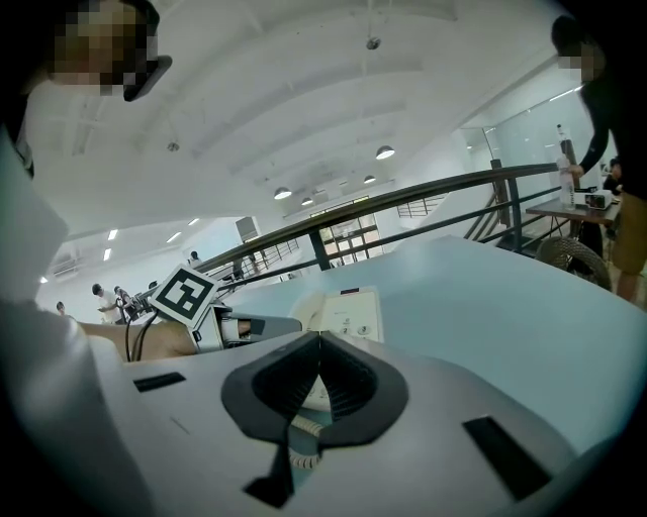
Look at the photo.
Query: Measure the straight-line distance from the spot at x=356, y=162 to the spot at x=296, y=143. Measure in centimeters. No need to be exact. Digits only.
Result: 267
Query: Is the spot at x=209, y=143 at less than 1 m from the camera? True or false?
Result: False.
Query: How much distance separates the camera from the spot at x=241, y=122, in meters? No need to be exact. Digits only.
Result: 2.48
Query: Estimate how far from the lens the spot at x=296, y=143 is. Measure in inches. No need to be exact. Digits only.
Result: 156
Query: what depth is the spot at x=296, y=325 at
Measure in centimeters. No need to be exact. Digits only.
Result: 21
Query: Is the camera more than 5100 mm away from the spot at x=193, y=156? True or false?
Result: False.
